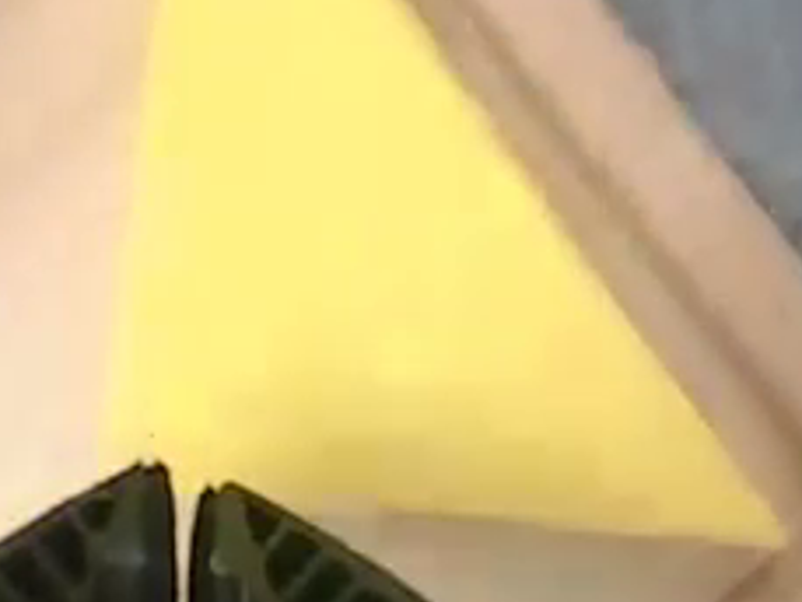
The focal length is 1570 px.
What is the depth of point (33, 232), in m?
0.154
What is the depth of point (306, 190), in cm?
15.3
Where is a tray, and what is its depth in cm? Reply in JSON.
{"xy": [537, 61], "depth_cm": 15.3}
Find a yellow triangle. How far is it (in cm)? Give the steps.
Location: (355, 236)
Edges: (106, 413), (496, 134)
Apparent size = √((496 - 106)² + (413 - 134)²) = 480 px
True size ≈ 4.7 cm
Depth = focal length · true size / apparent size = 1570 · 4.7 / 480 = 15.4 cm
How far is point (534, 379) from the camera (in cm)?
15.7
